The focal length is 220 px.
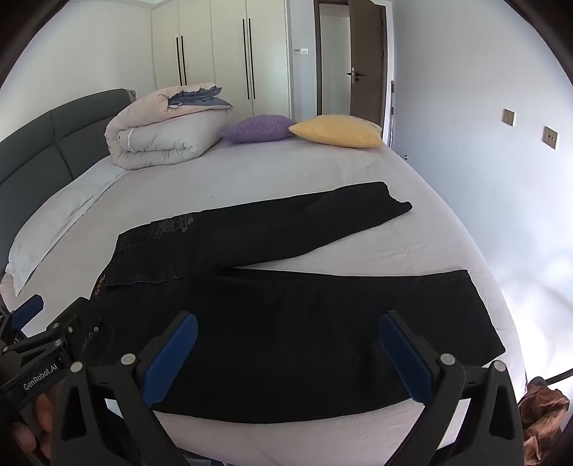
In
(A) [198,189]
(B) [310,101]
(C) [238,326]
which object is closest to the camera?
(C) [238,326]

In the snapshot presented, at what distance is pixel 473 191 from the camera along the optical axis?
46.94 inches

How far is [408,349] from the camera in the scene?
7.7 cm

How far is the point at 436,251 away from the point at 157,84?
3581 mm

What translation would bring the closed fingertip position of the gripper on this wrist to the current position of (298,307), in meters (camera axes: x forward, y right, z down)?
(0.189, 0.014, 0.051)

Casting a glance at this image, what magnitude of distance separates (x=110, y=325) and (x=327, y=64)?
143.34 inches

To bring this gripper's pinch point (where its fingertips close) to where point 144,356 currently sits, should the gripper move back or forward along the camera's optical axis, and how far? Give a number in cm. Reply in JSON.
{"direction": "back", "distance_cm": 6.2}

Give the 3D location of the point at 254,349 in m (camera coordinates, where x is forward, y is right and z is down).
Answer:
(0.276, -0.046, 0.137)

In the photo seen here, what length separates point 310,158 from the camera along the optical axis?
84.1 centimetres

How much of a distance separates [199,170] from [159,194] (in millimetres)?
213

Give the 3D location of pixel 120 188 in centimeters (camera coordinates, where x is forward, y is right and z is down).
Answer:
(87.8, -88.2, -31.4)

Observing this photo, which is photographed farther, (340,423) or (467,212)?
(467,212)

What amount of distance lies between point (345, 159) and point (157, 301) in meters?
0.815

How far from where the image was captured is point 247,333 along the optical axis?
0.966 feet

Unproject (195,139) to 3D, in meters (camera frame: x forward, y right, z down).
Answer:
(0.959, -0.473, -0.555)

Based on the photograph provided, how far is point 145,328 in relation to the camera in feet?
0.976

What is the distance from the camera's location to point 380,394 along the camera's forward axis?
21.2 cm

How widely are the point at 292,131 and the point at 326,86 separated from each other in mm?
2502

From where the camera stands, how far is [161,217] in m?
0.594

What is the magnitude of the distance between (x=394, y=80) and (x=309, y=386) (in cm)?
368.4

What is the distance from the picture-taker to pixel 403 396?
20.3 centimetres

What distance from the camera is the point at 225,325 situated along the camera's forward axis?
1.004 feet

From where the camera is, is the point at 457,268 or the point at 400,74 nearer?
the point at 457,268

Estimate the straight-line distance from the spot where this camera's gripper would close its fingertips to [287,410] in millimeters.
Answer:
175

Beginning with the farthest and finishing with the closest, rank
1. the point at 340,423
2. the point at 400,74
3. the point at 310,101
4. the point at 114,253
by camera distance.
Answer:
the point at 310,101 > the point at 400,74 > the point at 114,253 > the point at 340,423

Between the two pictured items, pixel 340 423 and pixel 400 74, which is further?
pixel 400 74

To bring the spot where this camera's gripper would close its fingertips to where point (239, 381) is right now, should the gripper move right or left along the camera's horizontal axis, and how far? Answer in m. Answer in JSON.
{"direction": "left", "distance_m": 0.064}
